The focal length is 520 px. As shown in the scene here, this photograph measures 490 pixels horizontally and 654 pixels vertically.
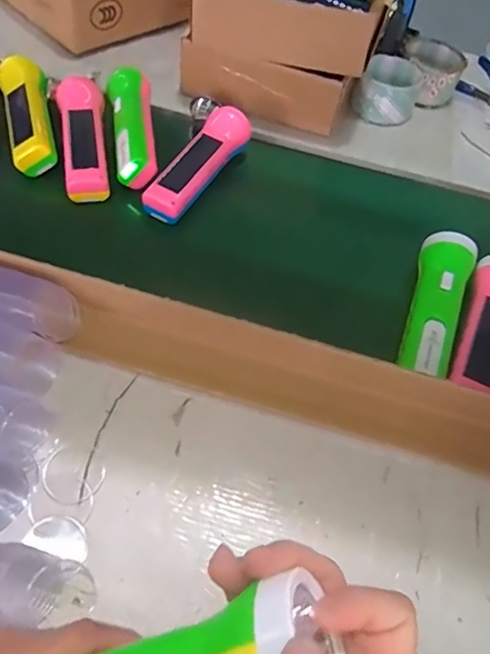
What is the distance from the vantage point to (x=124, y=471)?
0.401 metres

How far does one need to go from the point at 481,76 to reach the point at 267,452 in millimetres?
642

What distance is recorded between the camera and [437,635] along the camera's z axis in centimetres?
36.2

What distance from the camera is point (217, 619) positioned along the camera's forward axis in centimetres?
20.9

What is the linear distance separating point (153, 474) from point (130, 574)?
2.78 inches

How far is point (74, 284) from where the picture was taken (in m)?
0.445

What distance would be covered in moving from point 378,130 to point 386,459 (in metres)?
0.432

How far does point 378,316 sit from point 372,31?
29.3cm

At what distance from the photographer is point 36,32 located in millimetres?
742

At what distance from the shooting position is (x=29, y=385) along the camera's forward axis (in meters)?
0.414

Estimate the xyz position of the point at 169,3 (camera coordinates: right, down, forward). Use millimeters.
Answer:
(-103, -437, 707)

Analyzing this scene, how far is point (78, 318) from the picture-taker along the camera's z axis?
18.07 inches

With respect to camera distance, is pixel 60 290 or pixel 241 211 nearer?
pixel 60 290

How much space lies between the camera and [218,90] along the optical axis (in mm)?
654

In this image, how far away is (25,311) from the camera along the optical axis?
430 mm

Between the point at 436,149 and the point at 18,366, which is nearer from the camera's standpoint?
the point at 18,366

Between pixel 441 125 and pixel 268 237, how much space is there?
0.289m

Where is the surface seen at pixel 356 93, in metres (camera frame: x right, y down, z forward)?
(0.142, -0.297, 0.663)

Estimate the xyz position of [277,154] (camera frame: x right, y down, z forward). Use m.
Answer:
(0.039, -0.206, 0.624)

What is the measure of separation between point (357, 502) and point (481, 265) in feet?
0.870

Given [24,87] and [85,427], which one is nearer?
[85,427]

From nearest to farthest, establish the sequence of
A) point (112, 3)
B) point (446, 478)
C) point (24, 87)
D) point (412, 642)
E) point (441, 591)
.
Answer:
point (412, 642) → point (441, 591) → point (446, 478) → point (24, 87) → point (112, 3)

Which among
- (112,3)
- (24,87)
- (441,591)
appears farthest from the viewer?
(112,3)
